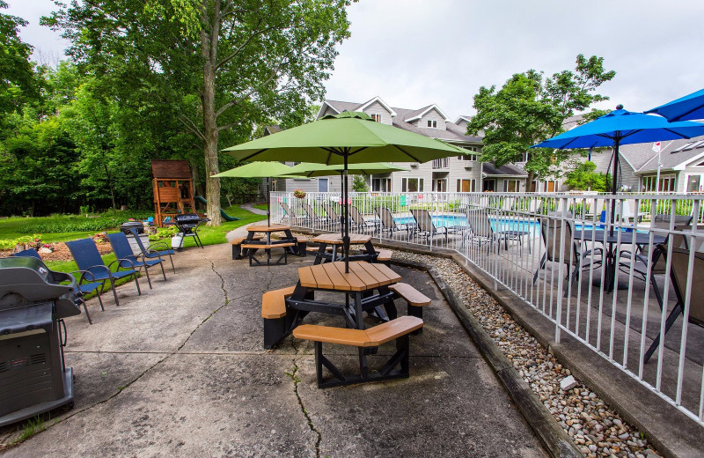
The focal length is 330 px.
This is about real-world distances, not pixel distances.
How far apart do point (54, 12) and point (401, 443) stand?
18.9 metres

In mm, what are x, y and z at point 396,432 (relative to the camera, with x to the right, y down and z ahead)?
(304, 1387, 2258)

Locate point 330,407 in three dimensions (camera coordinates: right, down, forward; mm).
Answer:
(-167, 1379, 2555)

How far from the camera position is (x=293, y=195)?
12883mm

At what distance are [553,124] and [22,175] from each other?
125ft

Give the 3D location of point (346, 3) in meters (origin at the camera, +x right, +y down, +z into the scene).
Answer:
(-0.27, -10.79, 15.84)

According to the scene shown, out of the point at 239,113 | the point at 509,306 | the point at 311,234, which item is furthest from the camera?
the point at 239,113

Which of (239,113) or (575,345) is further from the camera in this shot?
(239,113)

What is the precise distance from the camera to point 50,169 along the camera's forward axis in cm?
2262

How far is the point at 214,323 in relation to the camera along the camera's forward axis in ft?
13.9

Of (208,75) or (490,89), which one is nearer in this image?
(208,75)

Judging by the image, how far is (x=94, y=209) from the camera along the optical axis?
24953mm

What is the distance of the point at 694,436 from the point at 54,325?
410 centimetres

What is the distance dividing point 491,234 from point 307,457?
407 cm

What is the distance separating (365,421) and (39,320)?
93.5 inches

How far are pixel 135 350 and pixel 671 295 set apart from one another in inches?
249

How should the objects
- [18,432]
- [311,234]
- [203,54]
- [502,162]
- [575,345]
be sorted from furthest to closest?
[502,162]
[203,54]
[311,234]
[575,345]
[18,432]

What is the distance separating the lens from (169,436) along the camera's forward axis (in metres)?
2.25

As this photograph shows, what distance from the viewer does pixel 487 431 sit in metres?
2.26

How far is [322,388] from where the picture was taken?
9.17ft

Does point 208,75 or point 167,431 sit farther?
point 208,75

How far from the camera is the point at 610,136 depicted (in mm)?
5582

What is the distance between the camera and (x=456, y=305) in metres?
4.58
